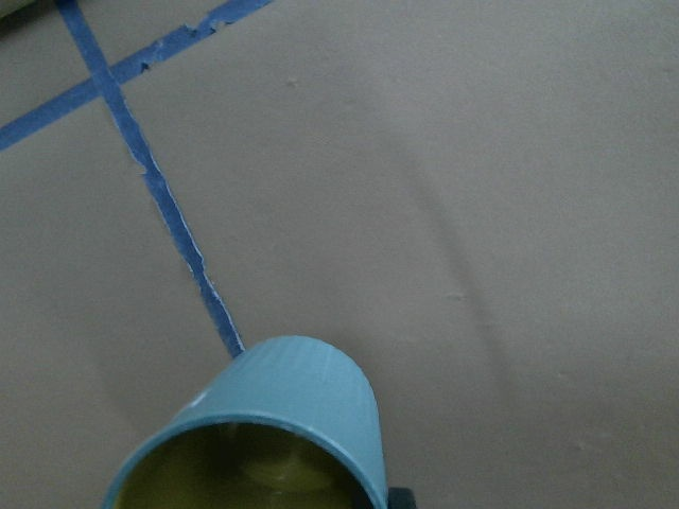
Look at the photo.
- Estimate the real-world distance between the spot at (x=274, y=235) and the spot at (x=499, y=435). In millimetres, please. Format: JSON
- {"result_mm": 143}
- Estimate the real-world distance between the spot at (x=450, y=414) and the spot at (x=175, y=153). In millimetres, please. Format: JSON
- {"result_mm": 181}
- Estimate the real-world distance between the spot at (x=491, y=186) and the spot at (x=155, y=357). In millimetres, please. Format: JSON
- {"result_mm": 182}
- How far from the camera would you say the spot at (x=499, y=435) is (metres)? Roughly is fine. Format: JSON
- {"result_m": 0.23}
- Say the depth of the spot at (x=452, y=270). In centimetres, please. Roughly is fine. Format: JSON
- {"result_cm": 23}
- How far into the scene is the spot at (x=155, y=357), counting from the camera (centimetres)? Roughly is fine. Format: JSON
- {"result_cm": 24}
